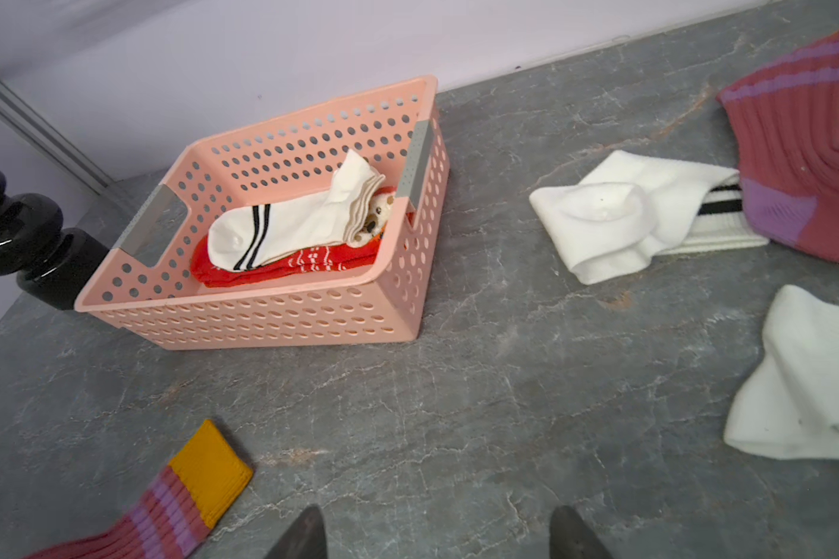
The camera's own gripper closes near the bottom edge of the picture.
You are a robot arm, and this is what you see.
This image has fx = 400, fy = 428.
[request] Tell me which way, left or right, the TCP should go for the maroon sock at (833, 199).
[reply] Right, I think.
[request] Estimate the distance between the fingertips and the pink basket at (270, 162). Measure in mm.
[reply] The pink basket at (270, 162) is 434 millimetres away.
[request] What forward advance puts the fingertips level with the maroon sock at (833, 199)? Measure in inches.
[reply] 7.1 inches along the approach axis.
